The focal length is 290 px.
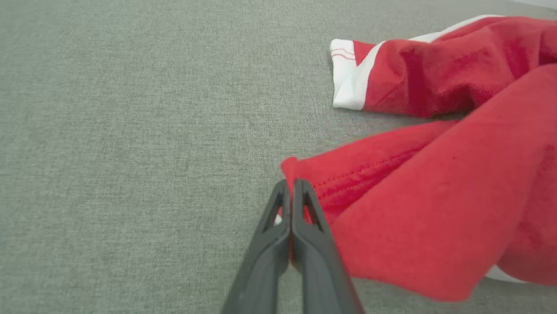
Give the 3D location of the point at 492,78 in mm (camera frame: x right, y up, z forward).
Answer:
(110, 40, 143)

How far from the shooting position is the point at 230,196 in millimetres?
145

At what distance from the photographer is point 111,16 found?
0.733 feet

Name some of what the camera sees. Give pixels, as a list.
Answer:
- garment (499,162)

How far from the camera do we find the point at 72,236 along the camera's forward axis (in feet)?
0.422

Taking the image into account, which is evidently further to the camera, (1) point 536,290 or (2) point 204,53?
(2) point 204,53

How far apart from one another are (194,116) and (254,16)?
12.1cm

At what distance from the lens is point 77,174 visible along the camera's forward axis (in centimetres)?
14.4

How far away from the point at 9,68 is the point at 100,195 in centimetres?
12.4

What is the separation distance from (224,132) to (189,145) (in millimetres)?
20

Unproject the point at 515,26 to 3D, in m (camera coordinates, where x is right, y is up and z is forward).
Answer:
(0.126, 0.070, 0.145)

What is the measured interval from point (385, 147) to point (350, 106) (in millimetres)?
50

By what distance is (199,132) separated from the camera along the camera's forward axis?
0.535 feet

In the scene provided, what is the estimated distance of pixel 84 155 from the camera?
150 millimetres

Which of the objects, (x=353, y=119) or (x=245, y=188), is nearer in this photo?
(x=245, y=188)

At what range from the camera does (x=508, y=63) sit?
5.74 inches

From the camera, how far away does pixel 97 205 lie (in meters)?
0.137

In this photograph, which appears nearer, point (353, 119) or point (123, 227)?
point (123, 227)
